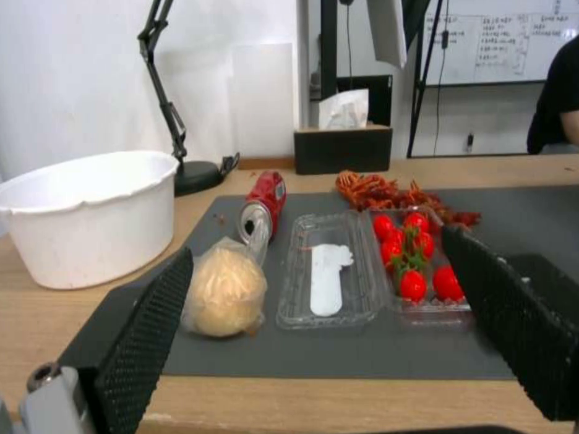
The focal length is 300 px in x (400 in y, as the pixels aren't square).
Guess how far the spot at (62,117) is from the lens. Approximately 0.879 m.
From this vantage point, how far off is the spot at (52,177)? Roughly 0.475 m from the viewpoint.
Tell me the distance between the spot at (337,122) and the spot at (52,177). It's about 0.578 m.
Let me know the depth of the spot at (402,366). Roughly 0.259 m from the viewpoint.
Which is nearer in depth, the spot at (376,164) or the spot at (530,41)? That would be the spot at (376,164).
How far off is the spot at (337,122) from whoever took this picture? I'd say 0.760 m.
Is it more than 1 m from the camera to the spot at (334,199)? No.
